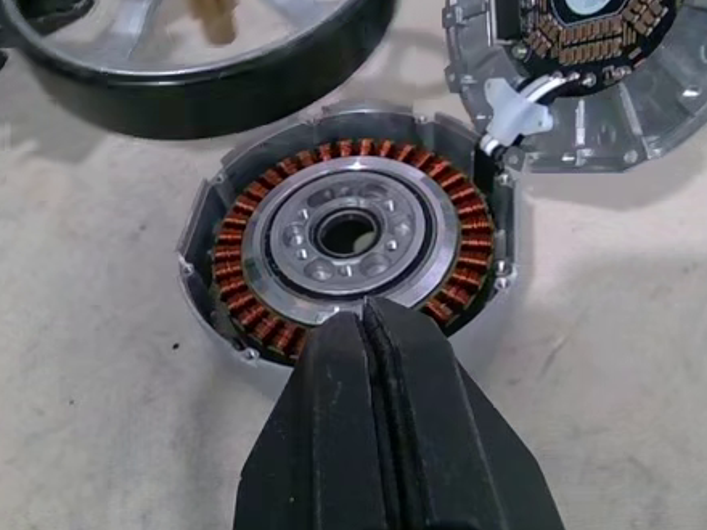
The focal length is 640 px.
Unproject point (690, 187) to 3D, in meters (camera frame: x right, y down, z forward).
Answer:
(0.098, -0.023, 0.192)

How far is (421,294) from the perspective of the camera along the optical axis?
15.6 cm

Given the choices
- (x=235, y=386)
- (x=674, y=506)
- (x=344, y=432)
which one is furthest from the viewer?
(x=235, y=386)

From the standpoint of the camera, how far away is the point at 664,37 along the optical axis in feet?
0.444

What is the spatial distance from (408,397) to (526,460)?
14 mm

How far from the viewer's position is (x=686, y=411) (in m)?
0.155

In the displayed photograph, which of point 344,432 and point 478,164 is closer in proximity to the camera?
point 344,432

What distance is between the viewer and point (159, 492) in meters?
0.161

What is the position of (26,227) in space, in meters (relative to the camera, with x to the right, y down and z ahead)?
(-0.119, -0.014, 0.221)

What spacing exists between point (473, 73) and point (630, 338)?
8.1cm

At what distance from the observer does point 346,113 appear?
19.0cm

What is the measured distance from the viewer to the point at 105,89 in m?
0.108

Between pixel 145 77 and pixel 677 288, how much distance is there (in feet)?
0.474

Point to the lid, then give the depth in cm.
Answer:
(617, 23), 14.4 cm

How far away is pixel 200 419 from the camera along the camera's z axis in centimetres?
17.2

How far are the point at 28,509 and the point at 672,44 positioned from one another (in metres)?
0.191

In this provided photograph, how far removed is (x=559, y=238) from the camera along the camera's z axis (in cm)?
18.9
